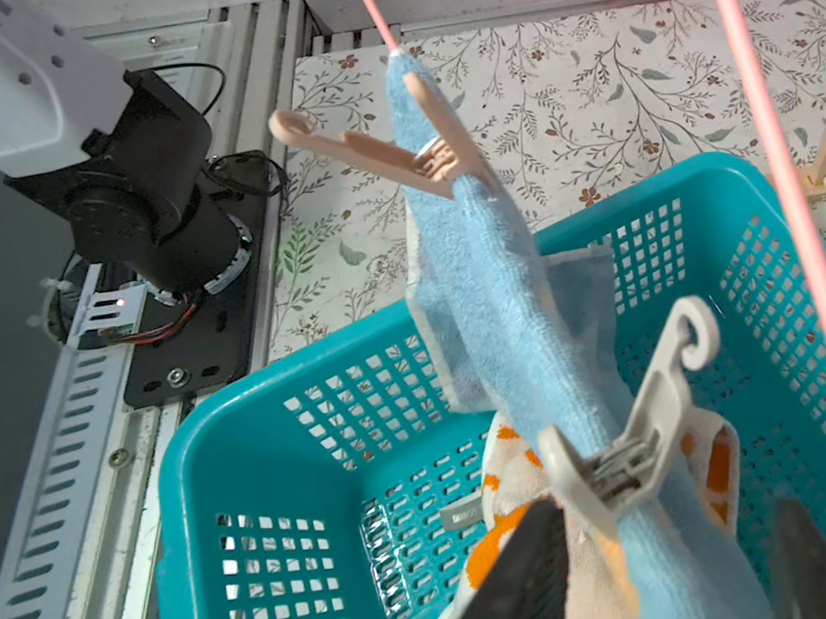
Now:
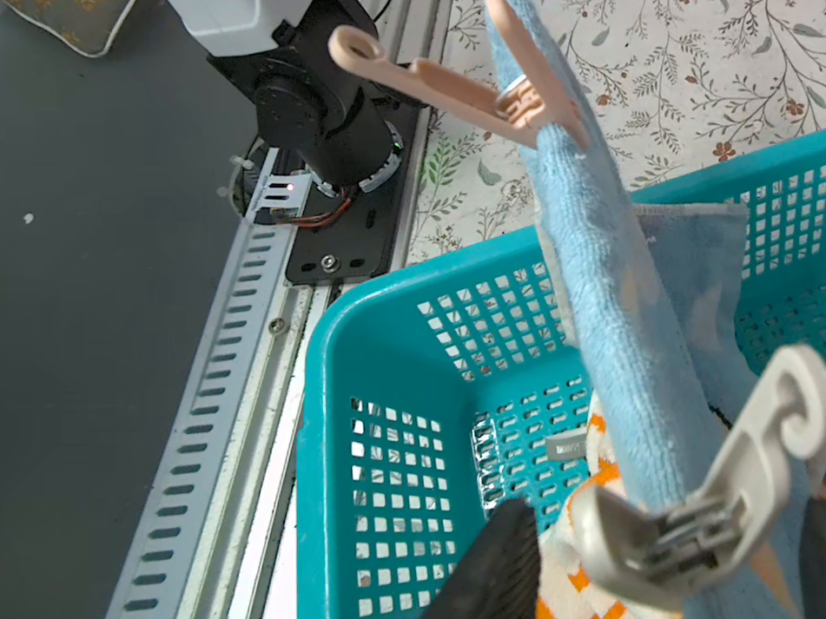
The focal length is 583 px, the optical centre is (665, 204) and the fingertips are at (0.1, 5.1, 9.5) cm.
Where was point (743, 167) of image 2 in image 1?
[608, 208]
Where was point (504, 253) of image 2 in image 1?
[376, 330]
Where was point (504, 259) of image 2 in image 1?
[376, 336]
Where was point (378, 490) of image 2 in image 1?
[259, 604]
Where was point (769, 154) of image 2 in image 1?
[630, 194]
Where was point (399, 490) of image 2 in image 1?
[284, 599]
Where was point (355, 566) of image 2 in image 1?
out of view
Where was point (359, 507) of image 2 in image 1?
out of view
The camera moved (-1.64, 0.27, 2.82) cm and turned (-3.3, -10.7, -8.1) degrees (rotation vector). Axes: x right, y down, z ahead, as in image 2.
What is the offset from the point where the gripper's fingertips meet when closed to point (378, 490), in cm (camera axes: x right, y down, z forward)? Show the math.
In image 1: (259, 604)
Lens distortion: small, but non-square pixels can throw off triangulation
Estimated depth ~ 28.6 cm
Right of the camera ~ -14.1 cm
Down from the camera ~ 13.1 cm
Offset = (right, down, depth) - fingertips = (-14.1, 13.1, 28.6) - (0.1, 5.1, 9.5) = (-14.2, 8.0, 19.1) cm
Between the fingers? no
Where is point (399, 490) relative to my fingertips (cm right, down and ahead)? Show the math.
In image 1: (284, 599)
Lens distortion: small, but non-square pixels can throw off triangulation
Estimated depth ~ 29.9 cm
Right of the camera ~ -13.6 cm
Down from the camera ~ 13.7 cm
Offset = (right, down, depth) - fingertips = (-13.6, 13.7, 29.9) - (0.1, 5.1, 9.5) = (-13.7, 8.6, 20.4) cm
Between the fingers? no
